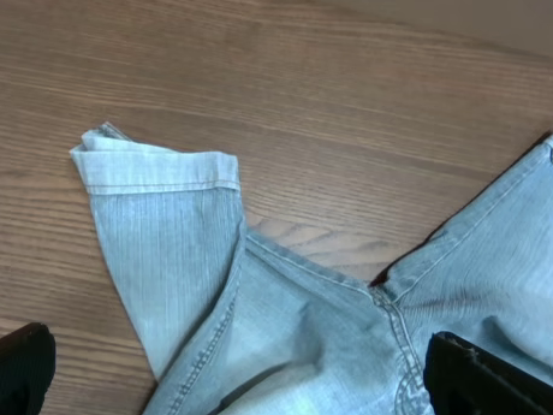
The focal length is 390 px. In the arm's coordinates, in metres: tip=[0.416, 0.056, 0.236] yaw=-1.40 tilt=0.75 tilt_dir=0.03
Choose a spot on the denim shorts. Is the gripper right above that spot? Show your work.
Denim shorts: pixel (283, 344)
Where the gripper would land: (203, 329)
Gap right in the picture ~ 0.068 m
Gap up in the picture ~ -0.013 m
Picture right, in the arm's axes = (cos(yaw), sin(yaw)) = (cos(-1.40), sin(-1.40)) = (0.170, -0.985)
Picture up, in the arm's axes = (-sin(yaw), cos(yaw)) = (0.985, 0.170)
Move = gap right * picture right + gap up * picture up = 0.068 * (0.170, -0.985) + (-0.013) * (0.985, 0.170) = (-0.001, -0.069) m
Goal = tip + move = (0.416, 0.056) + (-0.001, -0.069) = (0.415, -0.013) m
Distance to move = sqrt((-0.001)**2 + (-0.069)**2) = 0.069 m
Lined up (within 0.02 m)? 0.069 >= 0.02, so no
